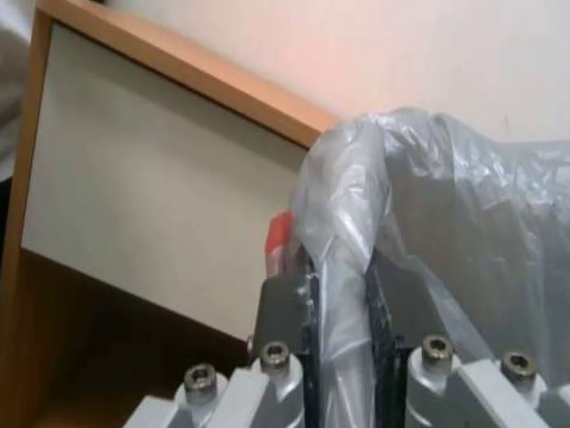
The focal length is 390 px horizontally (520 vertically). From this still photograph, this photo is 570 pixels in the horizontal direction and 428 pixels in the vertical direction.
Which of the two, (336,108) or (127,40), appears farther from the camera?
(336,108)

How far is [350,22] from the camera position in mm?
622

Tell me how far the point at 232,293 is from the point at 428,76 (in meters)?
0.456

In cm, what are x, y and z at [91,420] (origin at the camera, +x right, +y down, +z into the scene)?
(-25.0, 20.1, 51.0)

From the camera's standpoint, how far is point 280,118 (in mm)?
321

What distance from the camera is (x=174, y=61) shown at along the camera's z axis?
1.024 ft

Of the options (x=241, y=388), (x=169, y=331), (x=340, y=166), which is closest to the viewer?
(x=241, y=388)

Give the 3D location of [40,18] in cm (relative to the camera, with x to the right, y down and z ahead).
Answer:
(-18.7, -11.2, 31.4)

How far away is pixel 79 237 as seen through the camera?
0.353 metres

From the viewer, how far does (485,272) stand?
0.191m

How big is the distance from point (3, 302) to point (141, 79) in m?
0.205

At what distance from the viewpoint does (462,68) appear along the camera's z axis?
0.639 metres

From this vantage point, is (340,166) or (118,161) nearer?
(340,166)

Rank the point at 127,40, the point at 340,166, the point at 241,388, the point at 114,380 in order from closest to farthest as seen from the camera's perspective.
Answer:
the point at 241,388 < the point at 340,166 < the point at 127,40 < the point at 114,380

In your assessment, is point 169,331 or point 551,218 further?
point 169,331

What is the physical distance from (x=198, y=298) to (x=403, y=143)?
24.5cm

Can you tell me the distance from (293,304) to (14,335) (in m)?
0.379

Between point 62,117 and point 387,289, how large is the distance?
0.313 meters

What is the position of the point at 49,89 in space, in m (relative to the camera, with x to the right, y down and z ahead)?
(-0.189, -0.075, 0.328)

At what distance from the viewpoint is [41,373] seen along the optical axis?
46.3 centimetres

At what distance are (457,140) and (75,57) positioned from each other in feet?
0.957

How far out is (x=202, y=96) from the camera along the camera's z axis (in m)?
0.330

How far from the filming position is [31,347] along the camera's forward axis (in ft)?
1.391
